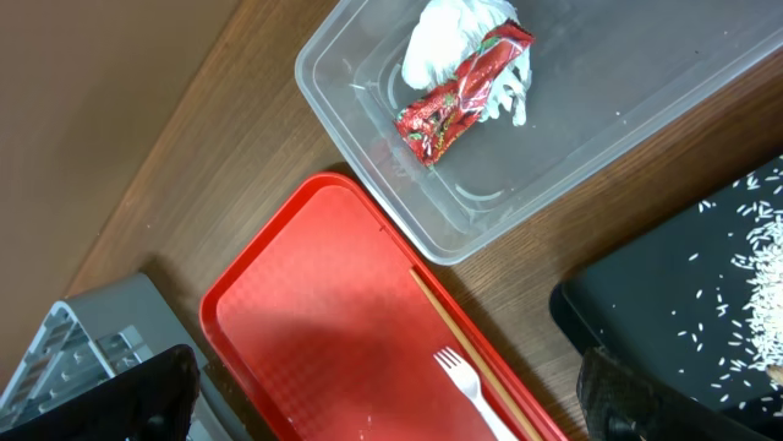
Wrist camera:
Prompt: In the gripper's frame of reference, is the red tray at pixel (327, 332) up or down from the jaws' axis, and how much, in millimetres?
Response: In the gripper's frame, the vertical correction needed to align with the red tray at pixel (327, 332) is 226 millimetres down.

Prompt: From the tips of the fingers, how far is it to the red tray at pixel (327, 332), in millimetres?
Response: Estimated at 364 millimetres.

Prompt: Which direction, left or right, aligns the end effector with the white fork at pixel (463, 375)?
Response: Right!

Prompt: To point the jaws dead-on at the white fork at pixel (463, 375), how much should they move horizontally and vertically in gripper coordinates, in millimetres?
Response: It's 71 millimetres to the right and 222 millimetres down in the gripper's frame.

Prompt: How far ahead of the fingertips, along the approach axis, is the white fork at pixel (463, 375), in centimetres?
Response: 21.2 centimetres or so.

